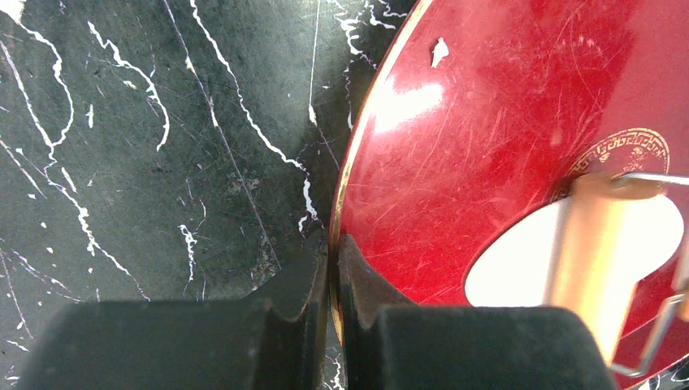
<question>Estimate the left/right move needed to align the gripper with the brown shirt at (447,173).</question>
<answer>I can't see the brown shirt here.</answer>
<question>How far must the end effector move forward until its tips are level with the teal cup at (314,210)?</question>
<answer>I can't find the teal cup in this picture.</answer>
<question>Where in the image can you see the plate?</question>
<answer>(487,121)</answer>
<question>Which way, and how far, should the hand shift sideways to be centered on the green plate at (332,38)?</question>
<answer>There isn't a green plate in this view.</answer>
